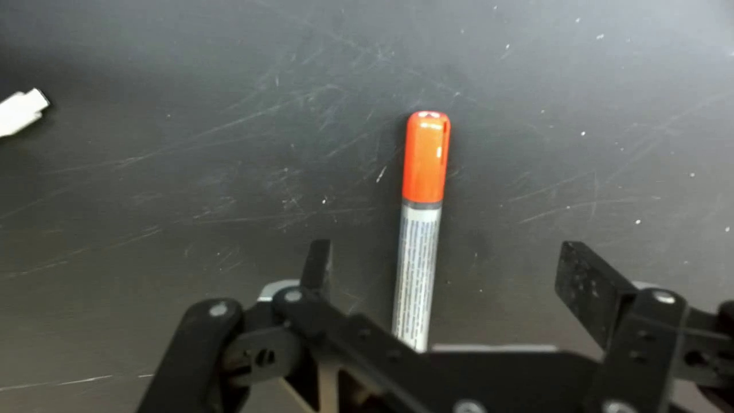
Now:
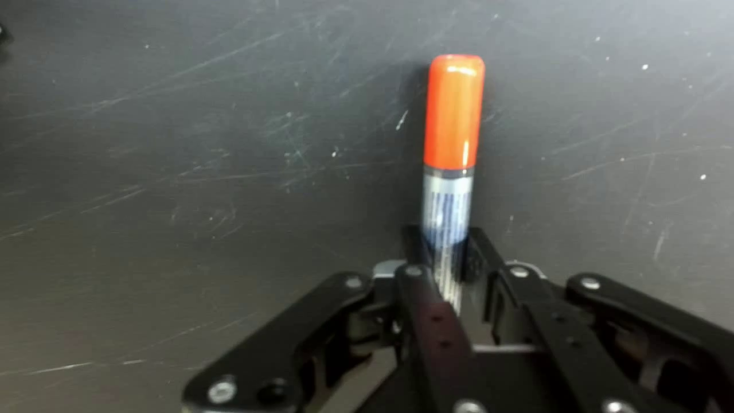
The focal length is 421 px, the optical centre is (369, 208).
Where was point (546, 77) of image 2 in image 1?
[501, 141]
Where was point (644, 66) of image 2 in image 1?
[582, 133]
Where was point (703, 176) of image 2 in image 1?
[638, 221]
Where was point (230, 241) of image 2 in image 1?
[234, 273]
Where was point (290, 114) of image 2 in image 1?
[287, 169]
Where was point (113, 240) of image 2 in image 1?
[134, 271]
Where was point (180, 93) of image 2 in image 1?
[195, 152]
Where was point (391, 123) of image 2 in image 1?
[372, 177]
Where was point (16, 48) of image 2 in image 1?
[60, 116]
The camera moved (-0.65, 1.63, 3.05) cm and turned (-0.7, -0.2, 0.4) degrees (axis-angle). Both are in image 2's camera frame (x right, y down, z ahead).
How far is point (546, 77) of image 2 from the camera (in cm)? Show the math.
In image 1: (501, 141)
Lens distortion: small
Without the rotation = (501, 141) rotated by (0.7, 0.2, -0.4) degrees = (502, 135)
Shift in y = 135 − 77 = 58 px
Pixels from centre = 135 − 208 = -73 px
Depth = (focal length × move down − pixels from centre × move ahead) / shift = (421 × 1.63 − (-73) × 3.05) / 58 = (686.23 − (-222.65)) / 58 = 908.88 / 58 = 15.7 cm
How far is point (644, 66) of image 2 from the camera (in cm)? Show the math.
In image 1: (582, 133)
Lens distortion: small
Without the rotation = (582, 133) rotated by (0.7, 0.2, -0.4) degrees = (584, 126)
Shift in x = 584 − 644 = -60 px
Pixels from centre = 584 − 369 = 215 px
Depth = (focal length × move right − pixels from centre × move ahead) / shift = (421 × (-0.65) − 215 × 3.05) / (-60) = (-273.65 − 655.75) / (-60) = -929.4 / (-60) = 15.5 cm
